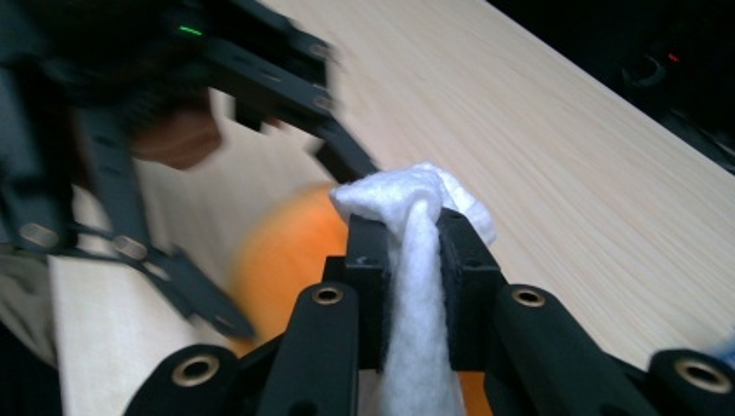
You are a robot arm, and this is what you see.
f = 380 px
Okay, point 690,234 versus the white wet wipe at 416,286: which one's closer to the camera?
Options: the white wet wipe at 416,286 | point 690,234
the white wet wipe at 416,286
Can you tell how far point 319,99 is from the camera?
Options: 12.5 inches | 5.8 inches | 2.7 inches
5.8 inches
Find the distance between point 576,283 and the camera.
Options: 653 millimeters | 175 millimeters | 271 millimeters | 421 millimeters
271 millimeters
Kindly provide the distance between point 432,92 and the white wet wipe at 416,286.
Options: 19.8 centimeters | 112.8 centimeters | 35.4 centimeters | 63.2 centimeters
35.4 centimeters
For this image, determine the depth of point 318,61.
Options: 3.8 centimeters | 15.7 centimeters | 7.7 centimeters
15.7 centimeters
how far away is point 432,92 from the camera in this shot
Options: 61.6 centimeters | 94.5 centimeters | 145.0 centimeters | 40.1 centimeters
40.1 centimeters
